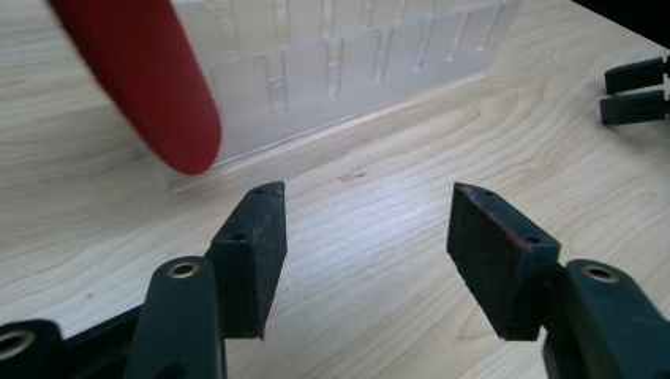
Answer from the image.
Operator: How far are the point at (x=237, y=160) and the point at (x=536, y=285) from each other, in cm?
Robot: Approximately 20.7 cm.
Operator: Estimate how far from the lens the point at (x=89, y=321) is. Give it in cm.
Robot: Approximately 15.9 cm.
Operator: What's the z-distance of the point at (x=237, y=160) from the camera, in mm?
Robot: Approximately 242 mm.
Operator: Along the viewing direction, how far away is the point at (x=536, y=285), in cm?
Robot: Approximately 7.3 cm.
